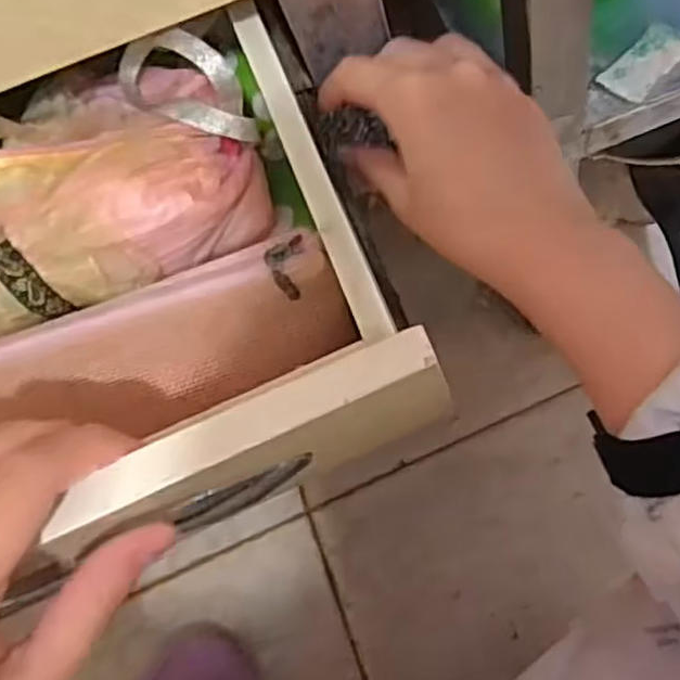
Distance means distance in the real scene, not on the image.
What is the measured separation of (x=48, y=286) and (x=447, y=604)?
504mm

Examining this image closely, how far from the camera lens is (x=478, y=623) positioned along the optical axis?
2.302 ft

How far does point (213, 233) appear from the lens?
1.170ft

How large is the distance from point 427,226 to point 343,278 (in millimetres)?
39

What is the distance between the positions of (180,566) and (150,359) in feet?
1.59

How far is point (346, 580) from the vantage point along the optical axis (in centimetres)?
73.1

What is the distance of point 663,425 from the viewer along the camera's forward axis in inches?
9.89

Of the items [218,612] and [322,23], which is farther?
[218,612]

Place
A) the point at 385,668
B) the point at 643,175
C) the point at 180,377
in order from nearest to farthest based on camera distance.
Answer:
the point at 180,377
the point at 643,175
the point at 385,668

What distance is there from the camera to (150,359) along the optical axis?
324mm

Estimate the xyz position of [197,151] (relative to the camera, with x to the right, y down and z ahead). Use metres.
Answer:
(-0.059, -0.083, 0.336)

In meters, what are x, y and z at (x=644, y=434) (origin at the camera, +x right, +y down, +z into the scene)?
(0.105, 0.032, 0.256)

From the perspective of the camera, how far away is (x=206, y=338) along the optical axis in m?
0.33

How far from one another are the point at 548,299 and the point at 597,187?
0.40 m

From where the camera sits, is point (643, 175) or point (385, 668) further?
point (385, 668)

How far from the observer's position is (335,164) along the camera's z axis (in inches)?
13.85

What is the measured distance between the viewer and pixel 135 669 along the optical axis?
739 mm

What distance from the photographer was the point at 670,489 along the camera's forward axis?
0.26m

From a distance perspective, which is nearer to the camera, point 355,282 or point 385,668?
point 355,282

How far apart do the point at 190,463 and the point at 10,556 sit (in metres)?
0.05

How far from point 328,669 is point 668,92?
55.9 cm

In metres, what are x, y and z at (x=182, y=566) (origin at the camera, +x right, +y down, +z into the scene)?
(-0.133, 0.197, 0.765)

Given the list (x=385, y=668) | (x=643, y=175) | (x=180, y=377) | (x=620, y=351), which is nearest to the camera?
(x=620, y=351)
